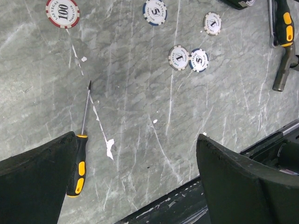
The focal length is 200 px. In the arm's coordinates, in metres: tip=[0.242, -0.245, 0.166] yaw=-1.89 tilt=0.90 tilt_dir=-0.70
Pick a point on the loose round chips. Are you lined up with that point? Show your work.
Loose round chips: at (179, 57)
Where the gripper would land if lowered straight down: (94, 117)
Gap right in the picture: about 0.134 m
Gap up in the picture: about 0.096 m
Picture right, in the arm's axes = (cos(yaw), sin(yaw)) = (cos(-1.89), sin(-1.89)) = (-0.314, -0.949)
Picture up, in the arm's axes = (-sin(yaw), cos(yaw)) = (0.949, -0.314)
Move = gap right * picture right + gap up * picture up = 0.134 * (-0.314, -0.949) + 0.096 * (0.949, -0.314) = (0.049, -0.157) m
New position = tip + move = (0.242, -0.245) + (0.049, -0.157) = (0.291, -0.402) m
Length of the move = sqrt(0.049^2 + (-0.157)^2) = 0.164 m
Lined up (within 0.02 m)? 0.164 >= 0.02, so no
